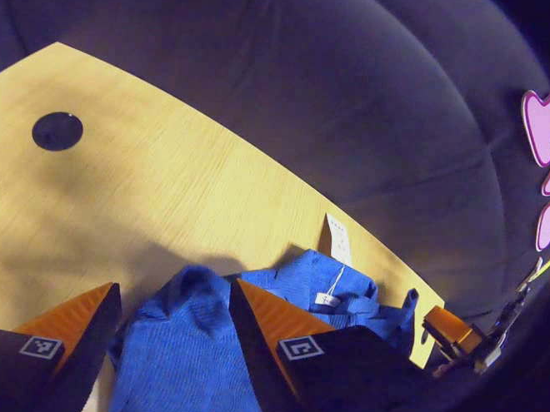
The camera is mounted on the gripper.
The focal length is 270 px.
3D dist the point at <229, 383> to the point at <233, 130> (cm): 33.9
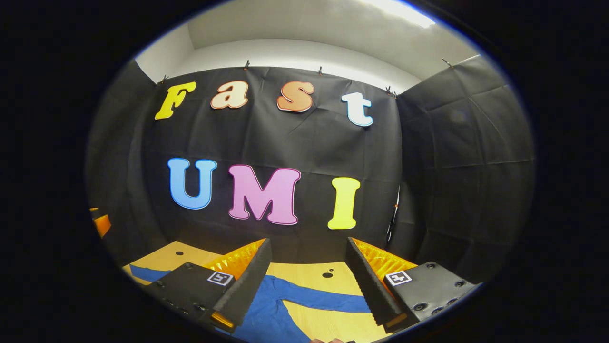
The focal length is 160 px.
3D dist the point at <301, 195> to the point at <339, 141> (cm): 38.1
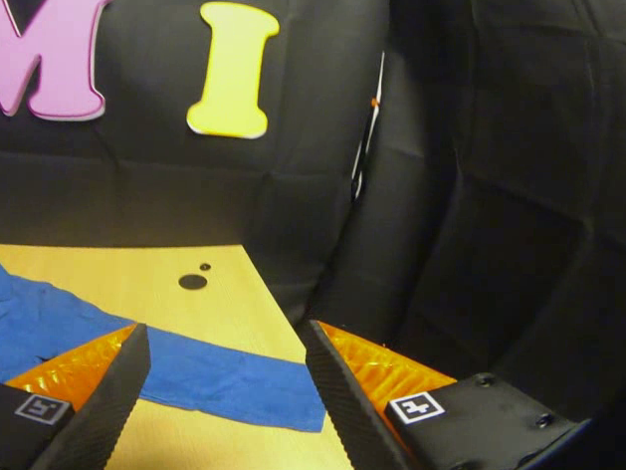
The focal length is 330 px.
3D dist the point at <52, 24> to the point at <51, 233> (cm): 49.4
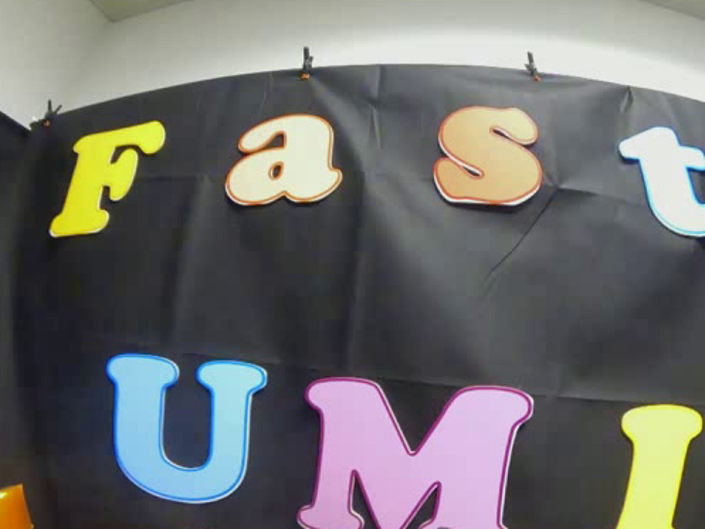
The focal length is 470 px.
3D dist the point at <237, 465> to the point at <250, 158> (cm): 69.7
